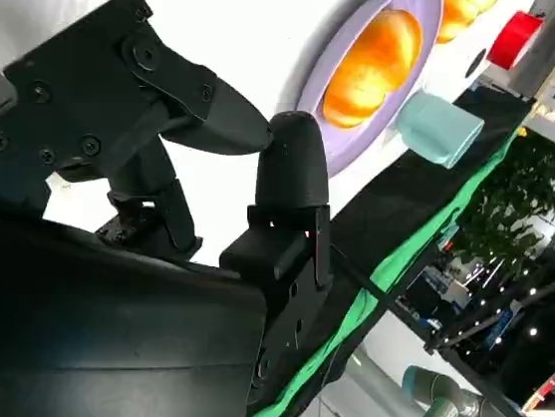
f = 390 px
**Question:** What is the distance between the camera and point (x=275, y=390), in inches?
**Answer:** From the viewpoint of this photo, point (x=275, y=390) is 36.0 inches away.

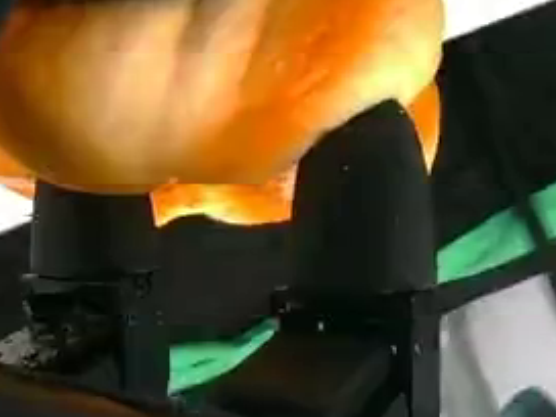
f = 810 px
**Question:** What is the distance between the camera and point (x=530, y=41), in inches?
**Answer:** From the viewpoint of this photo, point (x=530, y=41) is 33.7 inches away.

